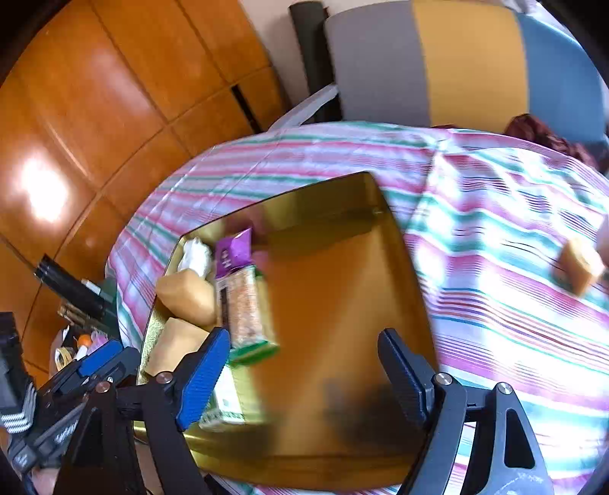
Seen from the camera, the bare tray at column 335, row 305 lies at a depth of 0.218 meters.
Going straight from the spot at pixel column 283, row 416 to the bare tray at column 335, row 305 covers 0.115 meters.
The depth at the spot at pixel column 160, row 368 is 0.184 meters.
The spot at pixel column 404, row 158 appears at a camera distance of 0.306 meters.
Of the spot at pixel column 197, row 313 and the spot at pixel column 150, row 285, the one sitting further away is the spot at pixel column 150, row 285.
The z-distance from the camera to the spot at pixel column 283, row 416 is 0.174 meters.
Of the two, the spot at pixel column 486, row 284 and the spot at pixel column 316, row 240, the one nearest the camera is the spot at pixel column 486, row 284.
